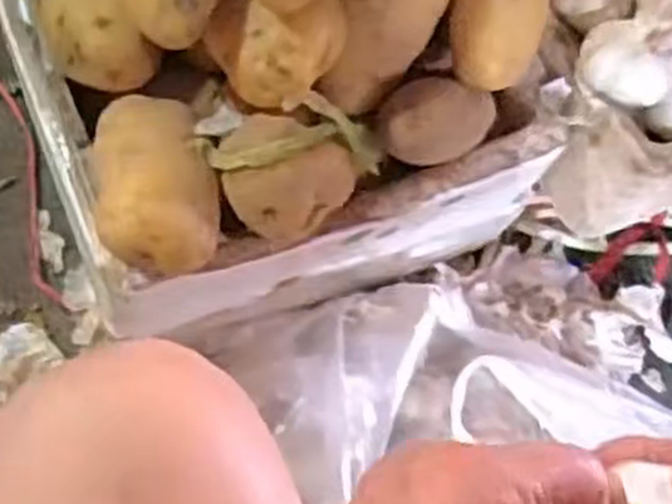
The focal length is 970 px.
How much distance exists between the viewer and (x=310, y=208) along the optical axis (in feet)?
1.802

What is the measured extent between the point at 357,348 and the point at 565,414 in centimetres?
14.1

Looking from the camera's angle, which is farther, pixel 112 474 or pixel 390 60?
pixel 390 60

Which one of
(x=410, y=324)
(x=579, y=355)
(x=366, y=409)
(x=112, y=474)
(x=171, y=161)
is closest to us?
(x=112, y=474)

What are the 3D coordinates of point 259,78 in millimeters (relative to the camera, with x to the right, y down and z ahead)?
(-41, -92, 514)

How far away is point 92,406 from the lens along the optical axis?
1.019 ft

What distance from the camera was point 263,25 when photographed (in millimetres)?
513

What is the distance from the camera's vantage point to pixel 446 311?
75.3cm

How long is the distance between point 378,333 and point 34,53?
0.305 metres

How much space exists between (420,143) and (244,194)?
0.114m

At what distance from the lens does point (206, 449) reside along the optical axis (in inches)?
12.65

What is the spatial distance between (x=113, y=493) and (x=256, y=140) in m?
0.269

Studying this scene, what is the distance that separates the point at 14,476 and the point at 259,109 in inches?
10.68

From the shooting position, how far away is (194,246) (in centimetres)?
51.8

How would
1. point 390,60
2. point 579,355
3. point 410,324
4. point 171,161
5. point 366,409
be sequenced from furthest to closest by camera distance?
point 579,355 > point 410,324 > point 366,409 > point 390,60 > point 171,161

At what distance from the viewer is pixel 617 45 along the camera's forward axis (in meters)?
0.598

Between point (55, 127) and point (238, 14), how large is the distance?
0.445 feet

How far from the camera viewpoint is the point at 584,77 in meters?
0.621

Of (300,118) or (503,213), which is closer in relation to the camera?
(300,118)

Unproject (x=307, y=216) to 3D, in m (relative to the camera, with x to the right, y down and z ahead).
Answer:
(-0.017, -0.020, 0.553)

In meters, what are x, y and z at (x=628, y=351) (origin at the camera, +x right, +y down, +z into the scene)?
(0.238, 0.080, 0.838)

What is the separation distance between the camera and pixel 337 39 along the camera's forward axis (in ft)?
1.751
